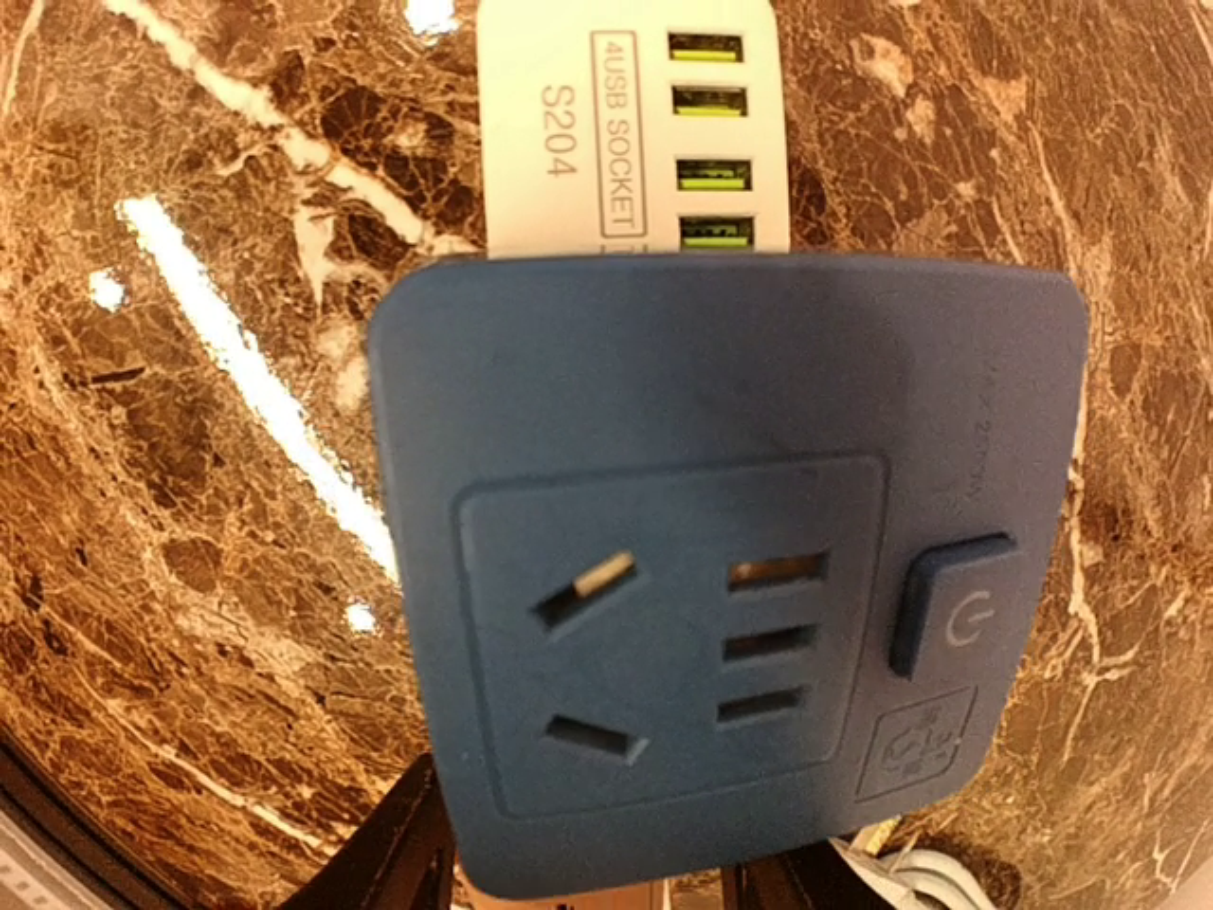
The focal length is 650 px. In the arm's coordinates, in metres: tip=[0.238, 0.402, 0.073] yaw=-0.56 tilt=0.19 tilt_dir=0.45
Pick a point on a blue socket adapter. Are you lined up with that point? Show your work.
Blue socket adapter: at (730, 569)
Where the gripper would land: (566, 609)
Offset right in the image: about 0.008 m
Offset up in the image: about 0.056 m
Image right, in the arm's axes = (cos(yaw), sin(yaw)) = (cos(-0.56), sin(-0.56)) = (0.847, -0.531)
Image up, in the arm's axes = (-sin(yaw), cos(yaw)) = (0.531, 0.847)
Move = offset right * image right + offset up * image up = 0.008 * (0.847, -0.531) + 0.056 * (0.531, 0.847) = (0.037, 0.043) m
New position = tip + move = (0.238, 0.402) + (0.037, 0.043) = (0.275, 0.445) m
Distance to move = sqrt(0.037^2 + 0.043^2) = 0.057 m
Lined up (within 0.02 m)? 0.057 >= 0.02, so no
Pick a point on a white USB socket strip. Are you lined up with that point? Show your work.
White USB socket strip: at (626, 124)
Where the gripper would land: (566, 609)
Offset right in the image: about 0.009 m
Offset up in the image: about 0.100 m
Image right, in the arm's axes = (cos(yaw), sin(yaw)) = (cos(-0.56), sin(-0.56)) = (0.847, -0.531)
Image up, in the arm's axes = (-sin(yaw), cos(yaw)) = (0.531, 0.847)
Move = offset right * image right + offset up * image up = 0.009 * (0.847, -0.531) + 0.100 * (0.531, 0.847) = (0.061, 0.080) m
New position = tip + move = (0.238, 0.402) + (0.061, 0.080) = (0.299, 0.482) m
Distance to move = sqrt(0.061^2 + 0.080^2) = 0.101 m
Lined up (within 0.02 m)? 0.101 >= 0.02, so no
